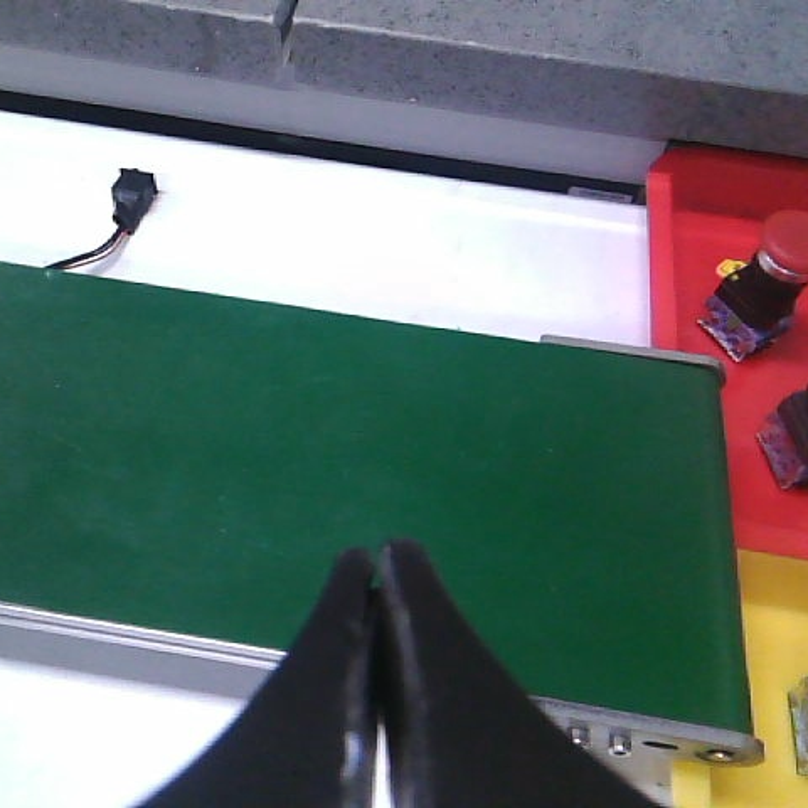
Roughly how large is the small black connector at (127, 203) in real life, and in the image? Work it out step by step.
Real size ≈ 3.5 cm
Endpoints: (118, 223), (143, 171)
Size in pixels = sqrt((143 - 118)^2 + (223 - 171)^2) = 58 px
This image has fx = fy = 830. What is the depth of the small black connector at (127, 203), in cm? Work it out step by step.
Distance = focal length * real size / size in pixels = 830 * 3.5 / 58 = 50.1 cm
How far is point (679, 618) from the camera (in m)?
0.292
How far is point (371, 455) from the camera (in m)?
0.323
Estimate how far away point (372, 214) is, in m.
0.498
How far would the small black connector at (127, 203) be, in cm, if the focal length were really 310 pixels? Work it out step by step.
Distance = focal length * real size / size in pixels = 310 * 3.5 / 58 = 18.7 cm
